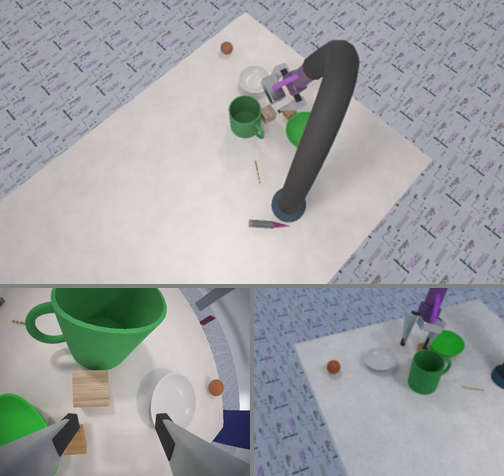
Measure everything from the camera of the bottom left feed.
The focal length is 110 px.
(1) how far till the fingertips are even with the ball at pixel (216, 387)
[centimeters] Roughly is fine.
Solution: 9 centimeters
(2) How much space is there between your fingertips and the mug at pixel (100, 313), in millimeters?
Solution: 144 millimeters
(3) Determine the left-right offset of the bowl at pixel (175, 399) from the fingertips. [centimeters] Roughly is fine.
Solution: 9 centimeters right
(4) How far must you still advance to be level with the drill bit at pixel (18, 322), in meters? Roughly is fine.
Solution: 0.03 meters
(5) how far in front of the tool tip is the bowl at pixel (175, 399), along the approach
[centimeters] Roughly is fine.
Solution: 8 centimeters
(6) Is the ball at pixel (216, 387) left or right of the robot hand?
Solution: Right
